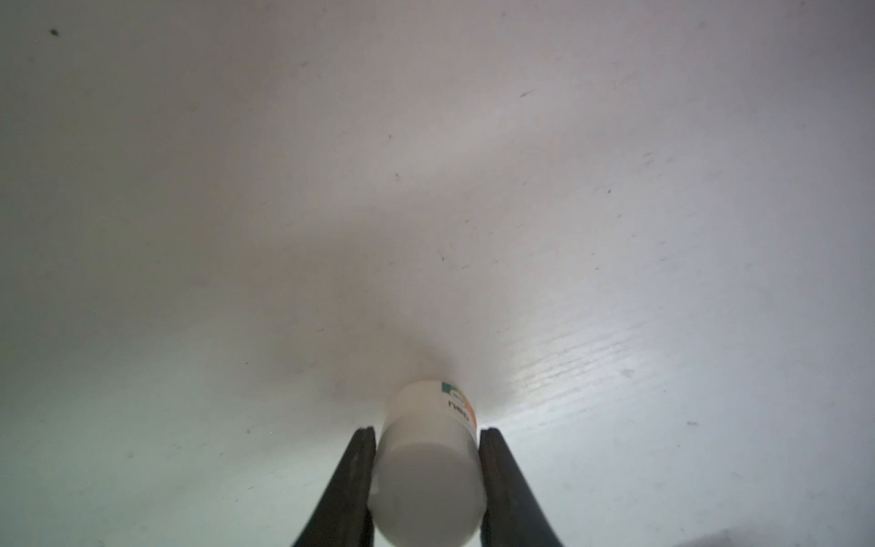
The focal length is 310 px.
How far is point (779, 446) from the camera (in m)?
0.109
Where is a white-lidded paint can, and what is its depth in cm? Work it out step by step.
Location: (433, 517)
Opposite edges: (374, 463), (480, 463)
Apparent span = 480 − 374 = 106 px
Actual span ≈ 2.6 cm
Distance from the camera = focal length × actual span ÷ apparent span = 310 × 2.6 ÷ 106 = 7.6 cm
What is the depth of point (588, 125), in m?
0.097
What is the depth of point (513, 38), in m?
0.095
